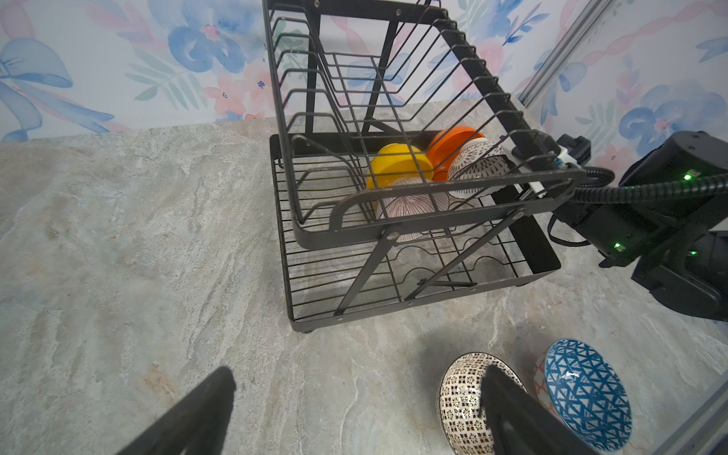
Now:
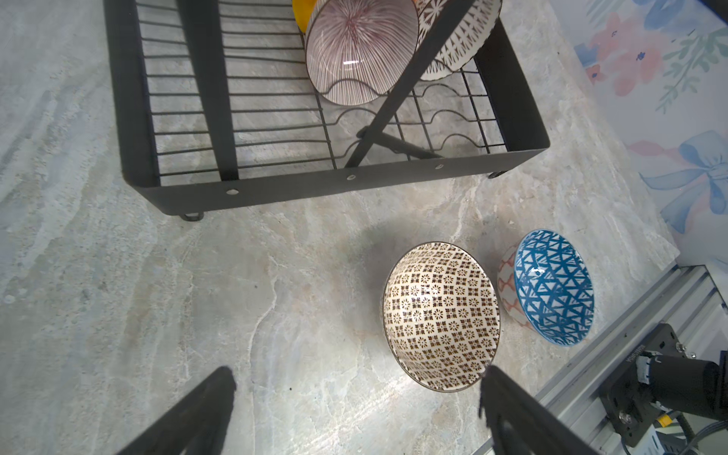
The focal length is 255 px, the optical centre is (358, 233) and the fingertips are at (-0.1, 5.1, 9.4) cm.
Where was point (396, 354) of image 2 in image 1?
[452, 447]
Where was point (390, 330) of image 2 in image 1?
[446, 425]
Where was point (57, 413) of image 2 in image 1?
out of view
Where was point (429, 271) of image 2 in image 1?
[472, 374]
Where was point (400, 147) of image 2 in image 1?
[447, 283]
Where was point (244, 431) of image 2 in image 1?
out of view
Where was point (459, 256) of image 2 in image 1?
[496, 364]
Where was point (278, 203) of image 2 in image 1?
[359, 319]
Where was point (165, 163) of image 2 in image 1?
[294, 297]
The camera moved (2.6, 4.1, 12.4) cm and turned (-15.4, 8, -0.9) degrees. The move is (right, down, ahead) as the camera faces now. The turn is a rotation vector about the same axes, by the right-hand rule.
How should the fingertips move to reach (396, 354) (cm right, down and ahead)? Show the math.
Match in image 1: (452, 447)
Lens distortion: small, but non-square pixels can throw off triangulation
Estimated depth ≈ 19.7 cm
Right of the camera ≈ 2.9 cm
Down from the camera ≈ 8.7 cm
Offset = (right, down, depth) - fingertips = (2.9, 8.7, 19.7) - (-0.1, 5.1, 9.4) = (3.0, 3.6, 10.3) cm
Between the fingers? no
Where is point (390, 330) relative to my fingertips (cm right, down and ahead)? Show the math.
Match in image 1: (446, 425)
Lens distortion: small
With the camera's turn undone = (446, 425) rotated by (15.4, -8, 0.9) degrees = (396, 330)
Shift in x = 396 - 390 = 6 px, too small to triangulate
Estimated depth ≈ 24.9 cm
Right of the camera ≈ 3.2 cm
Down from the camera ≈ 8.8 cm
Offset = (right, down, depth) - fingertips = (3.2, 8.8, 24.9) - (-0.1, 5.1, 9.4) = (3.3, 3.7, 15.5) cm
Between the fingers? no
